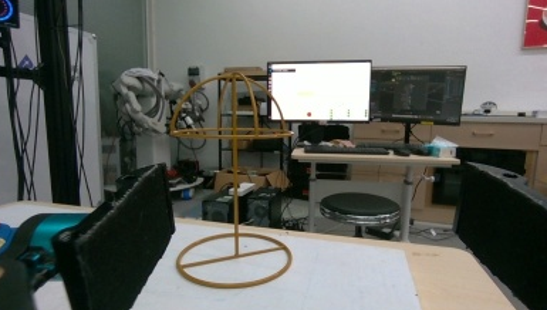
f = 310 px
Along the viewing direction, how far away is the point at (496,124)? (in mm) ~2161 millimeters
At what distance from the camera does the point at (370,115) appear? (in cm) ~177.0 centimeters
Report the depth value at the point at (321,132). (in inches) ~75.7 inches
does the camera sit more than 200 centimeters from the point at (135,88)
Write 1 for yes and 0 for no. 1
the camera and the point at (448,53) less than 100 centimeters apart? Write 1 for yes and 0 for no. 0
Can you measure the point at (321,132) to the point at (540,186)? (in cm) ~161.2 centimeters
